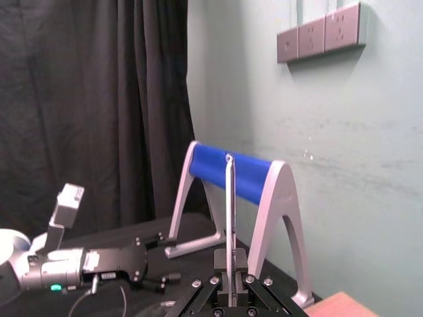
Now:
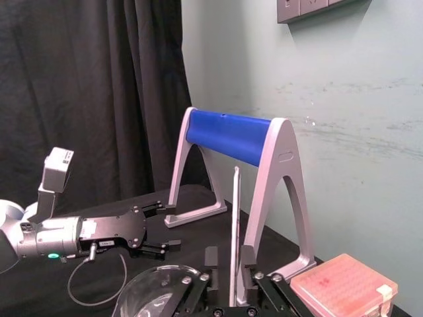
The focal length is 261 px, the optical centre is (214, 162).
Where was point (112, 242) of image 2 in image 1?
[114, 275]
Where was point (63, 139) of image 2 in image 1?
[67, 163]
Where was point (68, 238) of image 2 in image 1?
[72, 271]
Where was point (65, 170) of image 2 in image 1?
[76, 207]
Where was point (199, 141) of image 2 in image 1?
[201, 175]
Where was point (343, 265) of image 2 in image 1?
[340, 304]
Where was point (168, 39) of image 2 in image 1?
[174, 72]
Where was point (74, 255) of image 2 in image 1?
[75, 287]
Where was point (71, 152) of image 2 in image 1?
[82, 189]
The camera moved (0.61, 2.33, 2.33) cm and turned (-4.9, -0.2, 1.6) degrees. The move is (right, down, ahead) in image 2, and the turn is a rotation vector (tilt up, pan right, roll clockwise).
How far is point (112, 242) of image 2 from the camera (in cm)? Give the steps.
Same point in image 1: (114, 275)
Lens distortion: small
Without the rotation = (114, 275) rotated by (4.9, 0.2, -1.6) degrees = (121, 252)
Parallax in y = 252 − 242 = 10 px
Pixels from centre = 252 − 162 = 90 px
Depth = (focal length × move down − pixels from centre × move ahead) / parallax = (261 × 2.33 − 90 × 2.33) / 10 = (608.13 − 209.7) / 10 = 398.43 / 10 = 39.8 cm
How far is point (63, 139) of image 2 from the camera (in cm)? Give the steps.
Same point in image 1: (67, 163)
Lens distortion: small
Without the rotation = (67, 163) rotated by (4.9, 0.2, -1.6) degrees = (68, 145)
Parallax in y = 145 − 139 = 6 px, too small to triangulate
Depth by eye ≈ 114.1 cm
